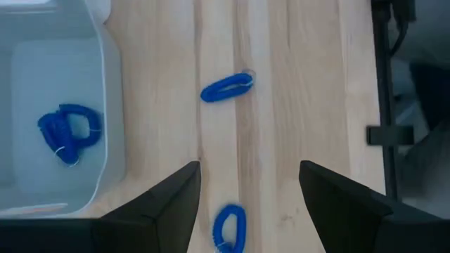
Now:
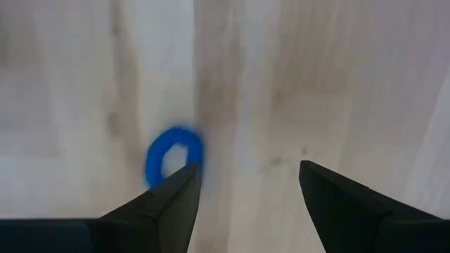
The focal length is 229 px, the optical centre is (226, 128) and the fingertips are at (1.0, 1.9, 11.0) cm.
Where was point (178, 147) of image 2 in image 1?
[232, 216]
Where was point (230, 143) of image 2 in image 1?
[259, 211]
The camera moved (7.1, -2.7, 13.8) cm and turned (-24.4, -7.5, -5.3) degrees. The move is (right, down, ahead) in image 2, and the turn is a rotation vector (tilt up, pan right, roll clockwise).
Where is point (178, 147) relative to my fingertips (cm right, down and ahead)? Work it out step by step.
In image 1: (232, 216)
Lens distortion: small
Corrected for the turn = (232, 216) rotated by (24.4, 7.5, 5.3) degrees = (258, 116)
Disparity in x = 258 − 178 = 80 px
Pixels from centre = 258 − 226 = 32 px
Depth = (focal length × move right − pixels from centre × move ahead) / disparity = (229 × 7.1 − 32 × 13.8) / 80 = (1625.9 − 441.6) / 80 = 1184.3 / 80 = 14.8 cm
Right of the camera = (x − centre x) × depth / focal length = (178 − 226) × 14.8 / 229 = -3.1 cm
Down from the camera = (y − centre y) × depth / focal length = (147 − 128) × 14.8 / 229 = 1.2 cm
Offset = (right, down, depth) − fingertips = (-3.1, 1.2, 14.8) − (1.0, 1.9, 11.0) = (-4.1, -0.7, 3.8) cm
Between the fingers? no
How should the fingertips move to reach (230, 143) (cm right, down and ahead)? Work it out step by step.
In image 1: (259, 211)
Lens distortion: small
Corrected for the turn = (259, 211) rotated by (24.4, 7.5, 5.3) degrees = (285, 115)
Disparity in x = 285 − 230 = 55 px
Pixels from centre = 285 − 226 = 59 px
Depth = (focal length × move right − pixels from centre × move ahead) / disparity = (229 × 7.1 − 59 × 13.8) / 55 = (1625.9 − 814.2) / 55 = 811.7 / 55 = 14.8 cm
Right of the camera = (x − centre x) × depth / focal length = (230 − 226) × 14.8 / 229 = 0.3 cm
Down from the camera = (y − centre y) × depth / focal length = (143 − 128) × 14.8 / 229 = 1.0 cm
Offset = (right, down, depth) − fingertips = (0.3, 1.0, 14.8) − (1.0, 1.9, 11.0) = (-0.7, -0.9, 3.8) cm
Between the fingers? no
